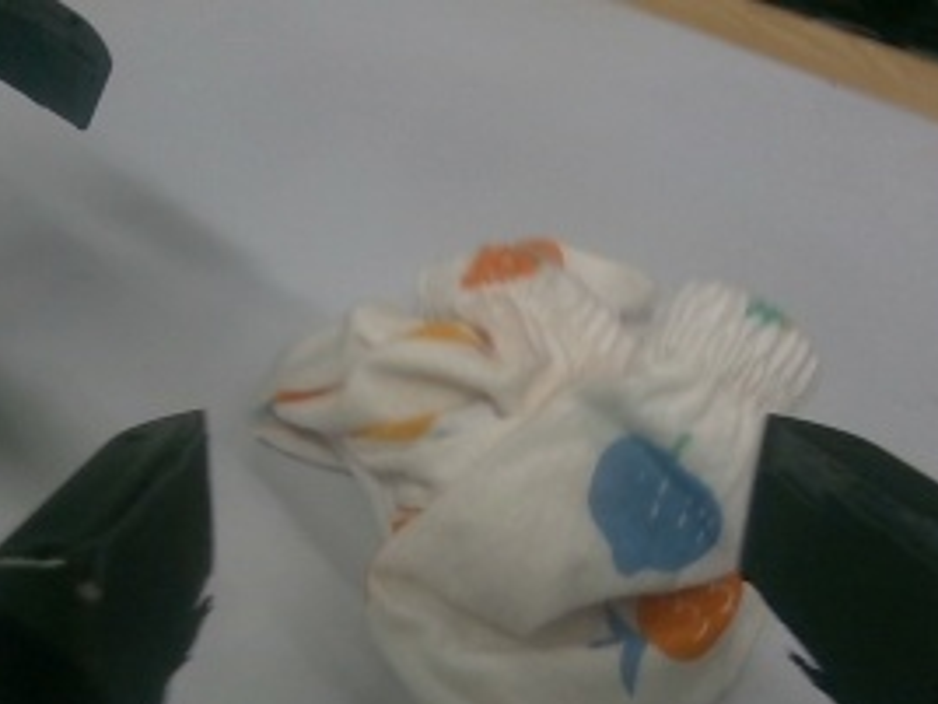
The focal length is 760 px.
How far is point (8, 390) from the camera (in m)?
0.22
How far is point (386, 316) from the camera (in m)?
0.17
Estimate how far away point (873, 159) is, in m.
0.29
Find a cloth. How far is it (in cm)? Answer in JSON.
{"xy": [540, 411], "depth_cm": 15.5}
